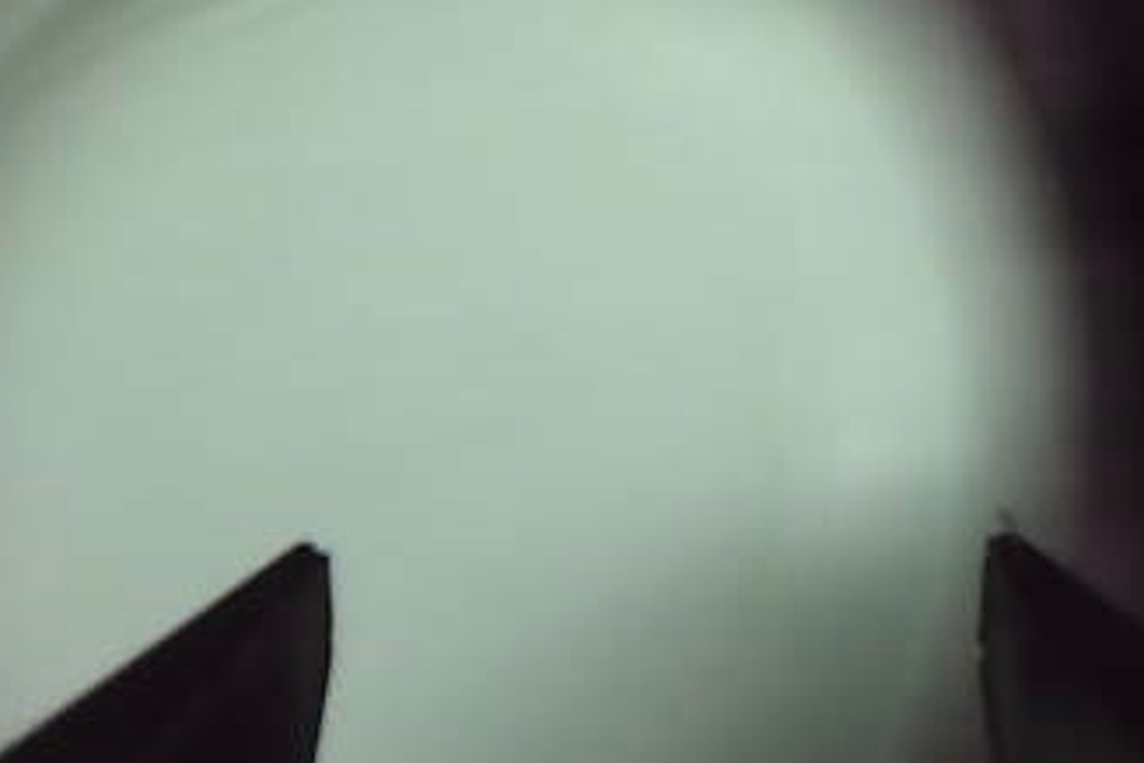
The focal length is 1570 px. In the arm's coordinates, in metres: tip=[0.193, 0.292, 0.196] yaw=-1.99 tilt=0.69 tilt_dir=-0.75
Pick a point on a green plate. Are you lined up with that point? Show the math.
Green plate: pixel (481, 194)
Spot straight below the gripper: (406, 628)
Gap right in the picture ~ 0.008 m
Gap up in the picture ~ 0.076 m
Picture right, in the arm's axes = (cos(yaw), sin(yaw)) = (cos(-1.99), sin(-1.99)) = (-0.407, -0.913)
Picture up, in the arm's axes = (-sin(yaw), cos(yaw)) = (0.913, -0.407)
Move = gap right * picture right + gap up * picture up = 0.008 * (-0.407, -0.913) + 0.076 * (0.913, -0.407) = (0.066, -0.038) m
Goal = tip + move = (0.193, 0.292) + (0.066, -0.038) = (0.259, 0.254) m
Length of the move = sqrt(0.066**2 + (-0.038)**2) = 0.076 m
Lined up (within 0.02 m)? 0.076 >= 0.02, so no
